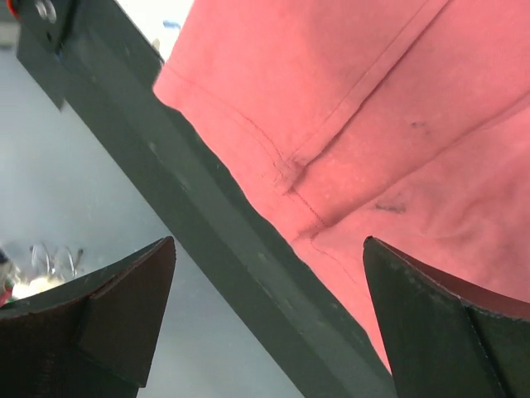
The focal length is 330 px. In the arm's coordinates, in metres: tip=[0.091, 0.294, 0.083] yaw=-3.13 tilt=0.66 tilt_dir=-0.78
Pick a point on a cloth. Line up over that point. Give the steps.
Cloth: at (361, 119)
Going straight down, the gripper lands at: (325, 190)
Error right in the picture: about 0.019 m
Error up in the picture: about 0.046 m
Picture right, in the arm's axes = (cos(yaw), sin(yaw)) = (cos(-3.13), sin(-3.13)) = (-1.000, -0.012)
Picture up, in the arm's axes = (-sin(yaw), cos(yaw)) = (0.012, -1.000)
Move = error right * picture right + error up * picture up = 0.019 * (-1.000, -0.012) + 0.046 * (0.012, -1.000) = (-0.018, -0.046) m
New position = tip + move = (0.091, 0.294) + (-0.018, -0.046) = (0.073, 0.248) m
Length of the move = sqrt((-0.018)^2 + (-0.046)^2) = 0.049 m
Lined up before moving (within 0.02 m)? 0.049 >= 0.02, so no
